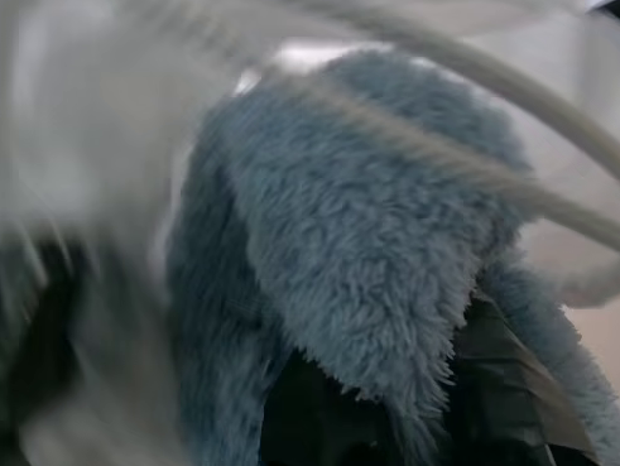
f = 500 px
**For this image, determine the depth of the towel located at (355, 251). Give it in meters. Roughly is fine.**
About 0.06 meters.

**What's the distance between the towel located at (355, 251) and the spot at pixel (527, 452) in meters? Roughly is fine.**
About 0.03 meters.

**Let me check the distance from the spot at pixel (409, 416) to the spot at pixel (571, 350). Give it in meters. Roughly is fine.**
About 0.04 meters.

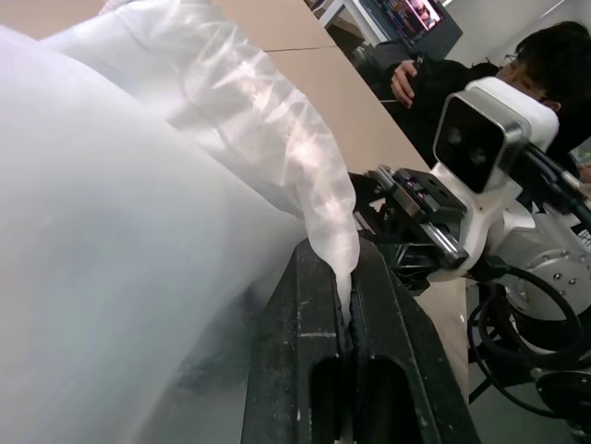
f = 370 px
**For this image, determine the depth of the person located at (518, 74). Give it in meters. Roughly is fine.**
About 0.91 meters.

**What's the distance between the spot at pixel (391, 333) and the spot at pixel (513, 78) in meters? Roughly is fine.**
About 1.09 meters.

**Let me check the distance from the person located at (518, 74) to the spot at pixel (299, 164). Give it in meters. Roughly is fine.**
About 1.08 meters.

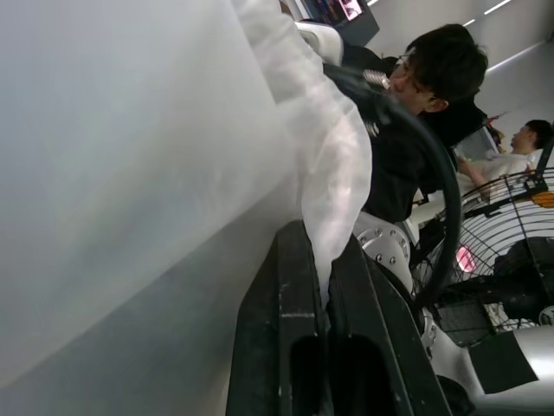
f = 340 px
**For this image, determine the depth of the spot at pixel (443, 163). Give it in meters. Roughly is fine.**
About 0.13 meters.

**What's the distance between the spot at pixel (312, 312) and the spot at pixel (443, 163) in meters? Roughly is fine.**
About 0.10 meters.

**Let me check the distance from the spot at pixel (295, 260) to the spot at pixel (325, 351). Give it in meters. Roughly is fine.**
About 0.02 meters.

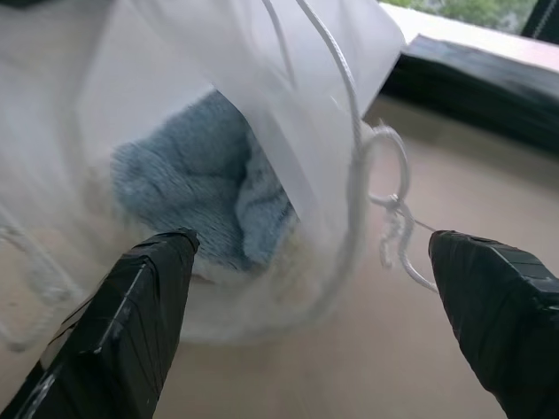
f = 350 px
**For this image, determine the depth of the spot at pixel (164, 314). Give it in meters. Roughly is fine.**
About 0.07 meters.

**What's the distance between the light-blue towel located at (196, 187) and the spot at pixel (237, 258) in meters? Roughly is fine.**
About 0.03 meters.

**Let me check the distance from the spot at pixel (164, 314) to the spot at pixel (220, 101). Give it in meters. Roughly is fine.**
About 0.10 meters.

